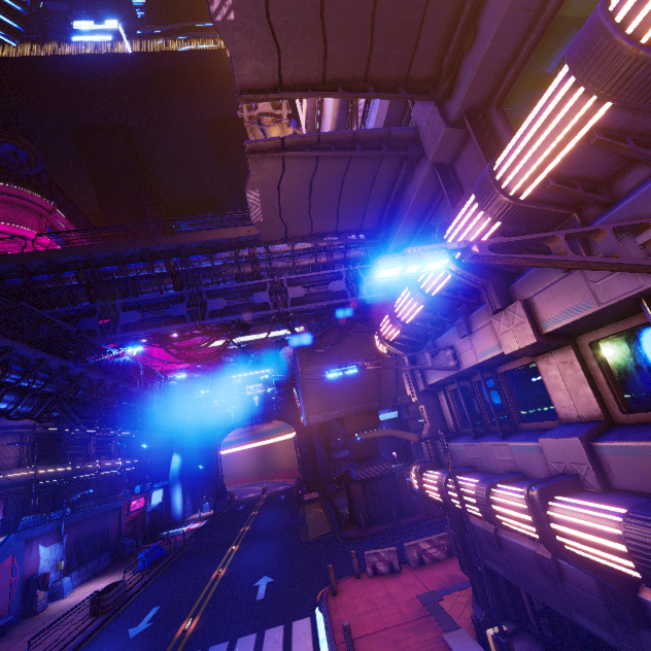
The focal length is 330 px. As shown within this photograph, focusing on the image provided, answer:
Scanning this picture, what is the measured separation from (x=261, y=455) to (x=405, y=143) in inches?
3140

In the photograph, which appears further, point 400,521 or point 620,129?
point 400,521

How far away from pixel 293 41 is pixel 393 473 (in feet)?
85.9

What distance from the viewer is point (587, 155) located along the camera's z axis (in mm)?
3824

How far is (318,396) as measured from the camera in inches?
946

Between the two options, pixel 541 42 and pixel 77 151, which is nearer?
pixel 541 42

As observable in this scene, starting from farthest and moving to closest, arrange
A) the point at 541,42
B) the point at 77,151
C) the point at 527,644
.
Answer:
the point at 77,151
the point at 527,644
the point at 541,42

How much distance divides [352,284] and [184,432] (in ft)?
101

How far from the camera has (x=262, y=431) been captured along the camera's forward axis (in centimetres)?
7421

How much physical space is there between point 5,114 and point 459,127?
82.4m

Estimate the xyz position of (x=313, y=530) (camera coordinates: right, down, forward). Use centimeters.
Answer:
(-91, 1559, 2509)

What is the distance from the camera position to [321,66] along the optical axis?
6.16 metres

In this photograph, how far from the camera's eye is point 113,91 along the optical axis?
190 feet

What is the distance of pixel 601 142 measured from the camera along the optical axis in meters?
3.53

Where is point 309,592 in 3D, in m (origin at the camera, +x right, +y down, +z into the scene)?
(-0.73, 12.16, 15.05)

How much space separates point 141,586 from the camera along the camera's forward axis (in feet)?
67.5

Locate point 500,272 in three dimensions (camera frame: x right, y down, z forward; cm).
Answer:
(323, -98, 609)

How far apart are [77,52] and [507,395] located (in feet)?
313

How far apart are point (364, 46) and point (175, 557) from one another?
3331cm

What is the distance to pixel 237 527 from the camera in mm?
32053

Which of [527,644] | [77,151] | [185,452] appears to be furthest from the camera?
[77,151]

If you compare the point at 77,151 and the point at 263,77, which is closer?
the point at 263,77

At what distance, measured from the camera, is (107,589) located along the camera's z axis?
714 inches
